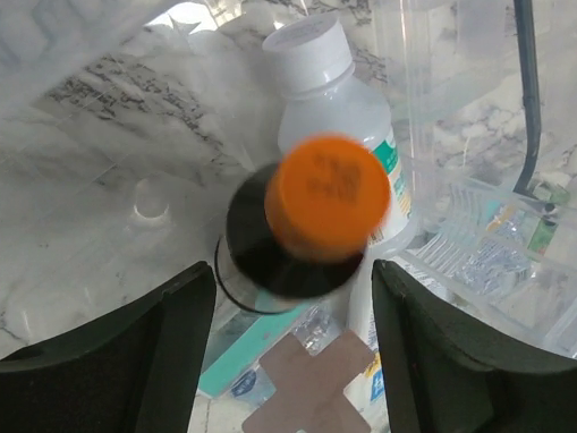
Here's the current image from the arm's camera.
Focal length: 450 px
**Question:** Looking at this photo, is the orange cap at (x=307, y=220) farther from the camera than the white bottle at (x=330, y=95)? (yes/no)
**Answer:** no

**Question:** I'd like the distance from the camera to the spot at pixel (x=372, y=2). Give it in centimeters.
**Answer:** It's roughly 19.4cm from the lens.

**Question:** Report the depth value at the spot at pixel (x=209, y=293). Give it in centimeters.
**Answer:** 14.4cm.

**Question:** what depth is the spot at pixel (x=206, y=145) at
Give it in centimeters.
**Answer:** The camera is 17.8cm from the spot at pixel (x=206, y=145).

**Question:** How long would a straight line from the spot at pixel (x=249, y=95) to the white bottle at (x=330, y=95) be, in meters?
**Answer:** About 0.040m apart.

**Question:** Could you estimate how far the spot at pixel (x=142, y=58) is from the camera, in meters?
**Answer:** The depth is 0.154m.

